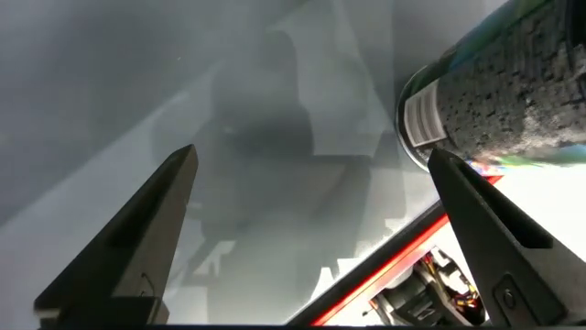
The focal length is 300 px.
Which sits closer to the camera, pixel (182, 192) or pixel (405, 104), in this frame? -> pixel (182, 192)
Looking at this photo, what's the depth of pixel (195, 266)? Roughly is fine. -> 17cm
How far into the scene is pixel (106, 196), counting from the camera? Roughly is fine. -> 17cm
How far away from the viewer does pixel (351, 104) sit? Roughly is fine. -> 17cm
Depth reading at pixel (274, 309)? Roughly is fine. -> 16cm
